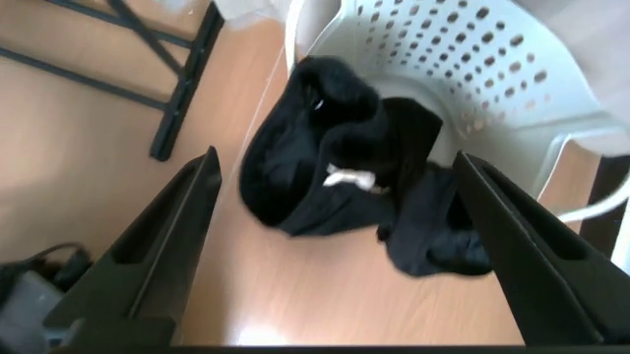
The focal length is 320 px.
the surface at x=535, y=156 to the surface at x=199, y=287 straight line (metres): 0.715
real distance the surface at x=230, y=54 to the surface at x=73, y=88 (metres): 0.391
the surface at x=535, y=156 range from camera (metres): 0.508
